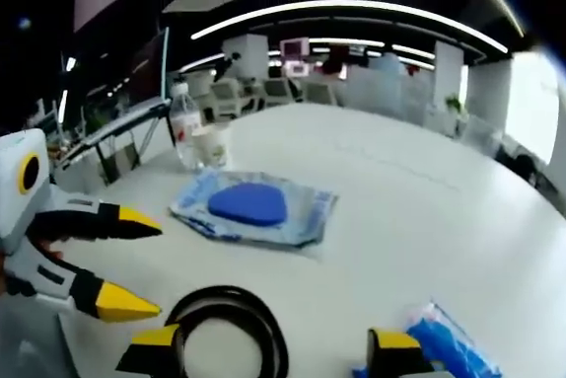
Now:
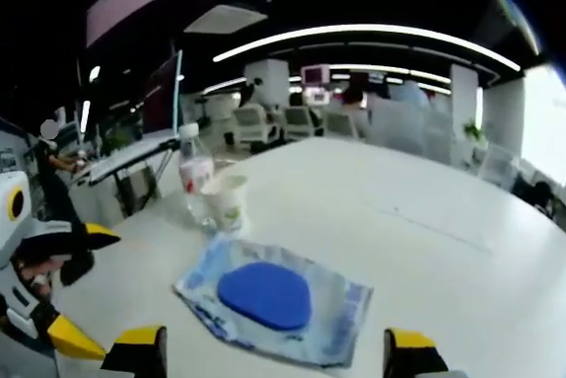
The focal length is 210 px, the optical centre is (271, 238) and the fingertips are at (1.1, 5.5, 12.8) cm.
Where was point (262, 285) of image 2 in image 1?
[246, 197]
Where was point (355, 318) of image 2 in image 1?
[323, 210]
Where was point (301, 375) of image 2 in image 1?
[280, 257]
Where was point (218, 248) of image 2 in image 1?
[207, 178]
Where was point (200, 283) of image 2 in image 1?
[193, 203]
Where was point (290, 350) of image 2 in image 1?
[270, 236]
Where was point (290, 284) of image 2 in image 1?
[268, 195]
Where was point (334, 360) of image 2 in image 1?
[308, 238]
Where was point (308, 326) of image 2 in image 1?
[284, 220]
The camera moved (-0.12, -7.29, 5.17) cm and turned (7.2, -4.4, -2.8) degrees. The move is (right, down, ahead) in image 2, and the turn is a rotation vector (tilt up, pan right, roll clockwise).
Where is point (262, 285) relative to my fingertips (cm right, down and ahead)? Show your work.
In image 1: (246, 197)
Lens distortion: small
Corrected for the turn = (246, 197) rotated by (-7.2, 4.4, 2.8) degrees = (264, 223)
Parallax in y = 223 − 285 = -62 px
Pixels from centre = 223 − 238 = -15 px
Depth = (focal length × move down − pixels from centre × move ahead) ÷ parallax = (210 × (-7.29) − (-15) × 5.17) ÷ (-62) = (-1530.9 − (-77.55)) ÷ (-62) = -1453.35 ÷ (-62) = 23.4 cm
Right of the camera = (x − centre x) × depth ÷ focal length = (262 − 271) × 23.4 ÷ 210 = -1.0 cm
Down from the camera = (y − centre y) × depth ÷ focal length = (285 − 238) × 23.4 ÷ 210 = 5.2 cm
Offset = (right, down, depth) − fingertips = (-1.0, 5.2, 23.4) − (1.1, 5.5, 12.8) = (-2.1, -0.3, 10.6) cm
Would closing now pinch that exact spot? no
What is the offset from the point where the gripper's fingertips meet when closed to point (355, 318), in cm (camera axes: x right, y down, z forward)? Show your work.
In image 1: (323, 210)
Lens distortion: too large to triangulate
Estimated depth ≈ 17.3 cm
Right of the camera ≈ 7.7 cm
Down from the camera ≈ 7.3 cm
Offset = (right, down, depth) − fingertips = (7.7, 7.3, 17.3) − (1.1, 5.5, 12.8) = (6.6, 1.8, 4.5) cm
Would closing now pinch that exact spot? no
